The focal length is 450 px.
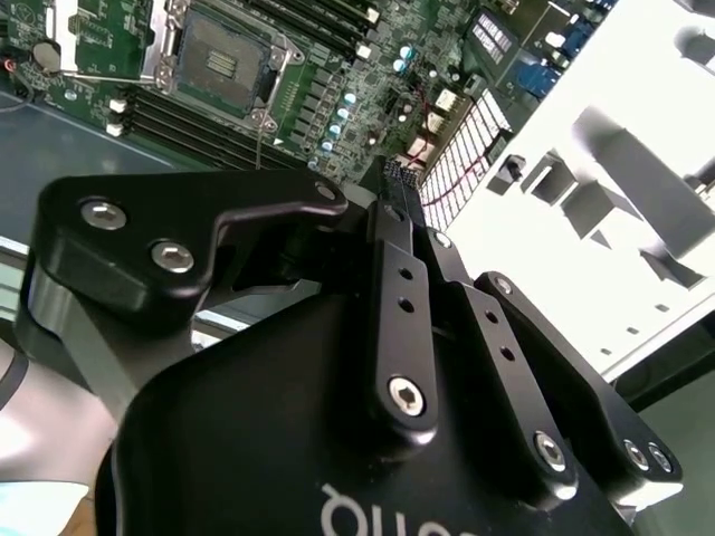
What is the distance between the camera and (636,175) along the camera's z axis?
313 millimetres

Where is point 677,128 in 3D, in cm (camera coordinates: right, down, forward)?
(25.0, -10.7, 33.9)

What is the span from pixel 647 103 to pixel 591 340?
0.893 ft

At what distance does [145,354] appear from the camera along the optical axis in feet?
0.23

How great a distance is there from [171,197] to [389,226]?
0.06m

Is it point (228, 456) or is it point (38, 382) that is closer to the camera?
point (228, 456)

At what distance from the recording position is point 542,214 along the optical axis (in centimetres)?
39.8

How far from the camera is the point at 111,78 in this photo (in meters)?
0.32

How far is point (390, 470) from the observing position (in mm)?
66

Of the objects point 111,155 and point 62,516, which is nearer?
point 111,155

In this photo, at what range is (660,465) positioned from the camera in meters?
0.09

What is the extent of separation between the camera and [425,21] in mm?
292

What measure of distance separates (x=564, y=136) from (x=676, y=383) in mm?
1908

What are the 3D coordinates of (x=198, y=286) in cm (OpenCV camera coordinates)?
(-2.6, 0.3, 7.3)

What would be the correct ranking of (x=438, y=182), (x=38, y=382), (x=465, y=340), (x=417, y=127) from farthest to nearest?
(x=38, y=382) → (x=417, y=127) → (x=438, y=182) → (x=465, y=340)

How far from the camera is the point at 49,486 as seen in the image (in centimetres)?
37.6

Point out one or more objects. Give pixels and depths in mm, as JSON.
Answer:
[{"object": "socket", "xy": [229, 50], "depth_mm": 306}]

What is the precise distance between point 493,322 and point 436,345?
0.02 metres
